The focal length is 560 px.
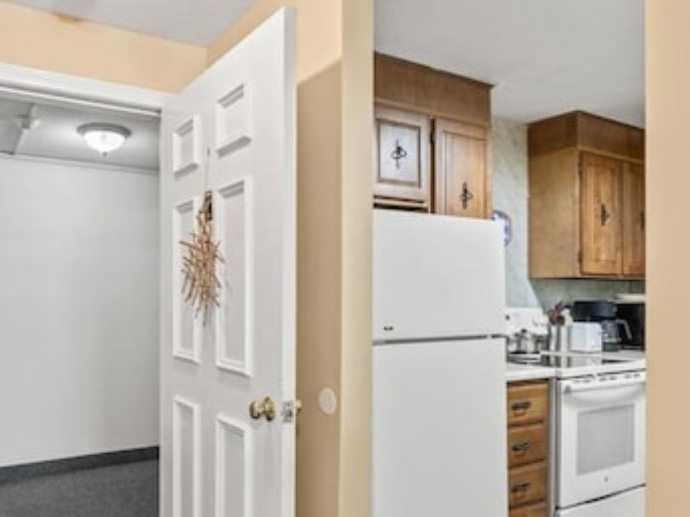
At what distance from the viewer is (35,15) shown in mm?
1969

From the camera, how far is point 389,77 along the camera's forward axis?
2723mm

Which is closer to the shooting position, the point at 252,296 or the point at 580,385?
the point at 252,296

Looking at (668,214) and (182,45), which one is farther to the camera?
(182,45)

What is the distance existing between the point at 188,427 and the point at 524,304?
2603 millimetres

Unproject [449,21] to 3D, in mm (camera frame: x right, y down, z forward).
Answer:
(381, -930, 2406)

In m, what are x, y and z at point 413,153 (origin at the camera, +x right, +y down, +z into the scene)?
(0.29, -0.48, 2.78)

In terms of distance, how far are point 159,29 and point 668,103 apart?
1.90 m

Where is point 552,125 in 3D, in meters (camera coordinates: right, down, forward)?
(1.24, -0.81, 3.87)

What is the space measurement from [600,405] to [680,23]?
2.44m

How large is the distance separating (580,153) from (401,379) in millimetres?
2357

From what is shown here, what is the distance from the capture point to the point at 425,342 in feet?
6.93

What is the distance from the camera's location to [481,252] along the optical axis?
2.35m

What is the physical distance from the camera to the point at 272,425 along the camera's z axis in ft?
4.79

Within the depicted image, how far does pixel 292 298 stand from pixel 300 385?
1.50 feet

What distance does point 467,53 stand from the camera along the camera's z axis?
275 centimetres

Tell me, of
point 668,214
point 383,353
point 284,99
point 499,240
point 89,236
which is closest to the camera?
point 668,214

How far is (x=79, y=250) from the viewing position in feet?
12.1

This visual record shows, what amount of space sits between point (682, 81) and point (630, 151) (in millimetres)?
3501

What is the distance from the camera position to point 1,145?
324 centimetres

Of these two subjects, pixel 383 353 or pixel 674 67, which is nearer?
pixel 674 67

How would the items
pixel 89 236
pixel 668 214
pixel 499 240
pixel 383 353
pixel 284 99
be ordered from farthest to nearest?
pixel 89 236 → pixel 499 240 → pixel 383 353 → pixel 284 99 → pixel 668 214

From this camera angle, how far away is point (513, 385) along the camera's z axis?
2653 mm
